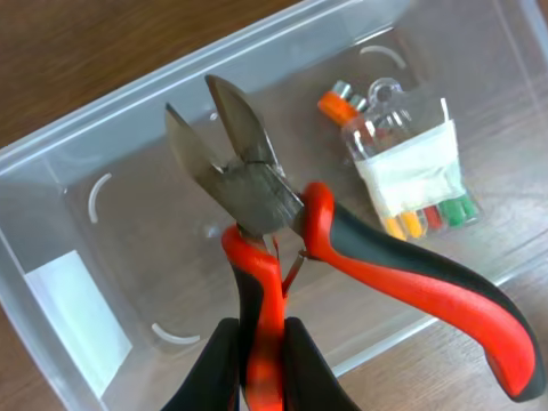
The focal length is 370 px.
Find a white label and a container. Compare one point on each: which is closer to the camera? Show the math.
White label: pixel (64, 290), depth ≈ 22.2 cm
Container: pixel (93, 224), depth ≈ 28.1 cm
Depths: 22.2 < 28.1
Closer: white label
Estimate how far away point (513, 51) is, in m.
0.306
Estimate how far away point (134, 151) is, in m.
0.281
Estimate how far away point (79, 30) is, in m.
0.271
